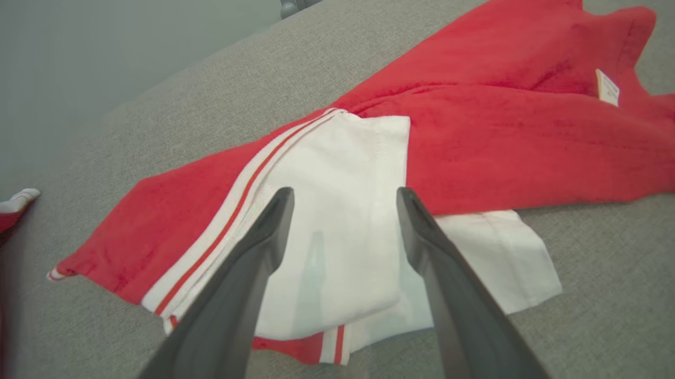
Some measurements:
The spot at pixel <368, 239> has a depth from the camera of 133 mm.
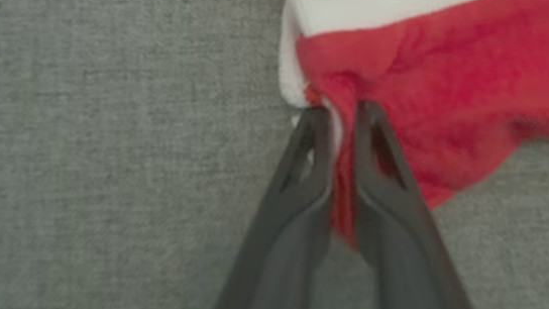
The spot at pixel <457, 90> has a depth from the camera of 99 mm.
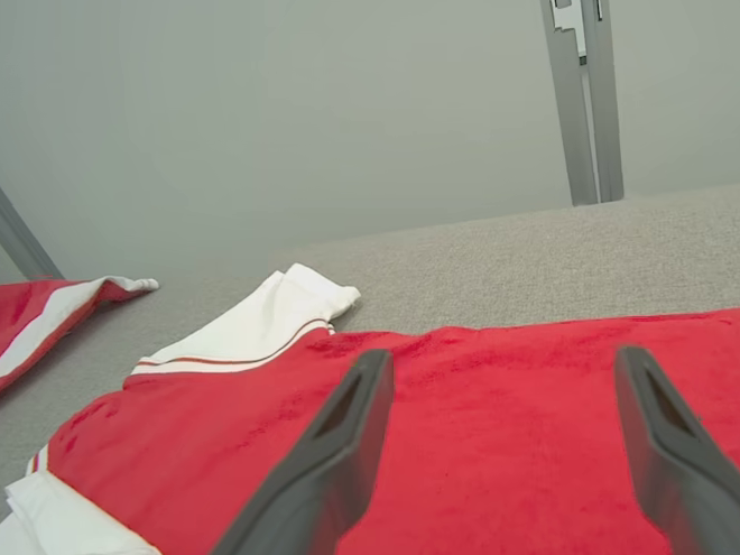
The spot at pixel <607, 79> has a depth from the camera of 674 mm.
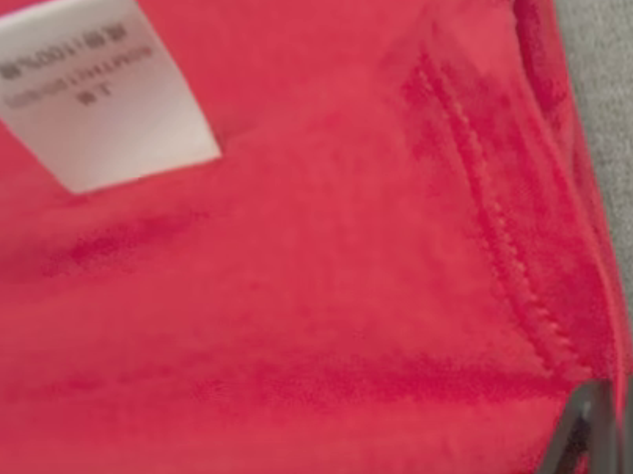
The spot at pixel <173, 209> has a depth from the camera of 168 mm.
